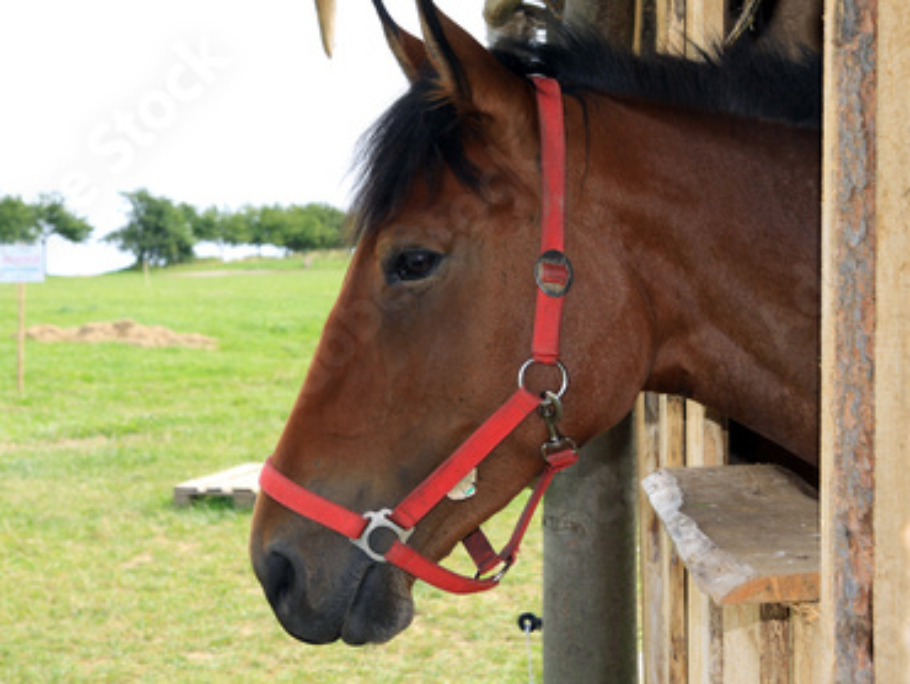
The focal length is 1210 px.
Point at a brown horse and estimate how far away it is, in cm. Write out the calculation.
Pixel: (473, 294)
Edge pixels: (257, 564), (812, 62)
Apparent size = sqrt((812 - 257)**2 + (564 - 62)**2) = 748 px
True size ~ 75.0 cm
Depth = focal length * true size / apparent size = 1210 * 75.0 / 748 = 121.3 cm
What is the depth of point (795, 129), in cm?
125.4
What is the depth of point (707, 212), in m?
1.217
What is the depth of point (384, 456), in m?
1.199
